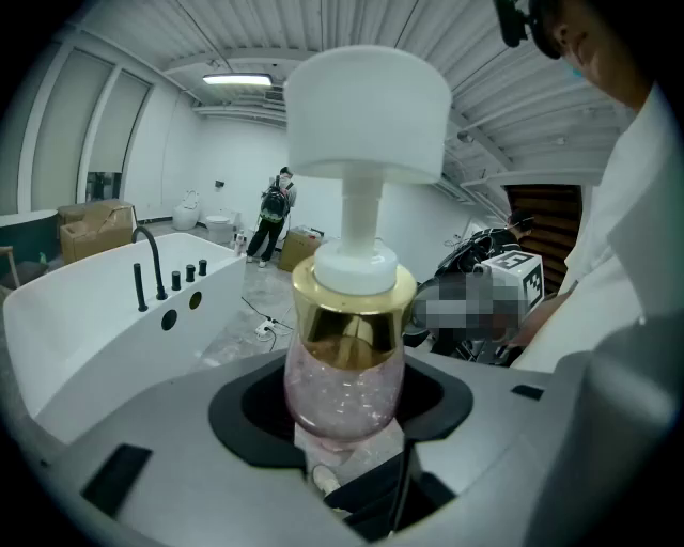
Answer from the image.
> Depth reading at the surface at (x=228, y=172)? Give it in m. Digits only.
2.61
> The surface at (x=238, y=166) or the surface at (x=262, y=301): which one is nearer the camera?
surface at (x=262, y=301)
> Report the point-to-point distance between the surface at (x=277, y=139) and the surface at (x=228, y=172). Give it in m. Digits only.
1.21
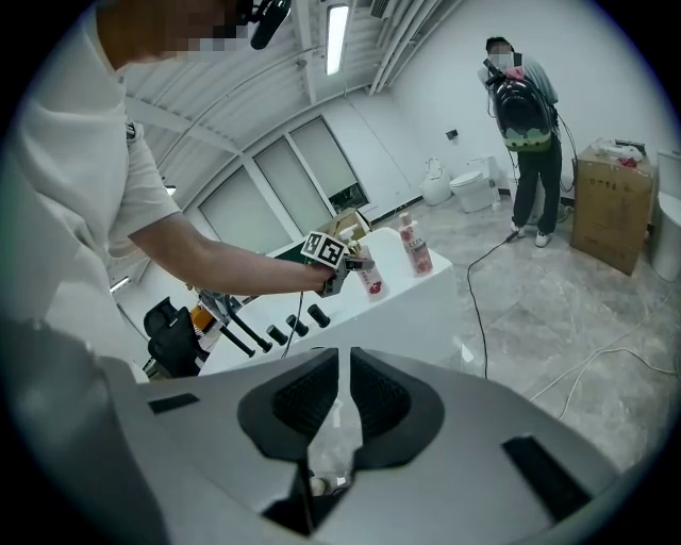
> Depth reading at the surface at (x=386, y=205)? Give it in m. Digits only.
3.23
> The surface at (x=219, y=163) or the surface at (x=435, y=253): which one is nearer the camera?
surface at (x=435, y=253)
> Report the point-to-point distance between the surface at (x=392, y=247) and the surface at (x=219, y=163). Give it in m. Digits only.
3.70
